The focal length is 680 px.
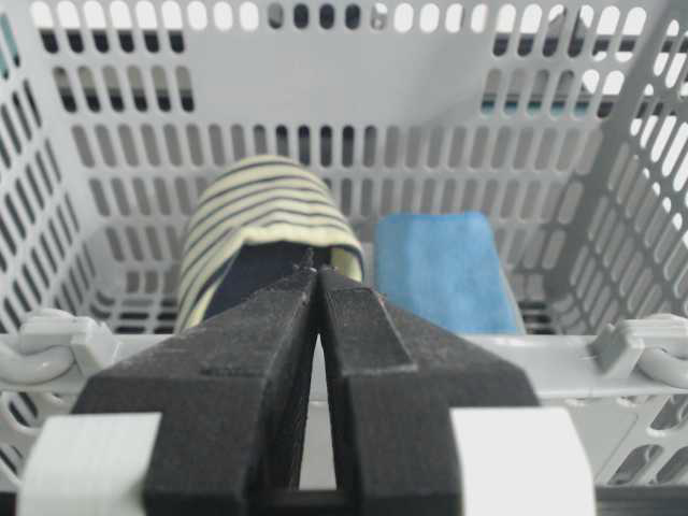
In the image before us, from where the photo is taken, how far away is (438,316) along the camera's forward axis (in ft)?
1.282
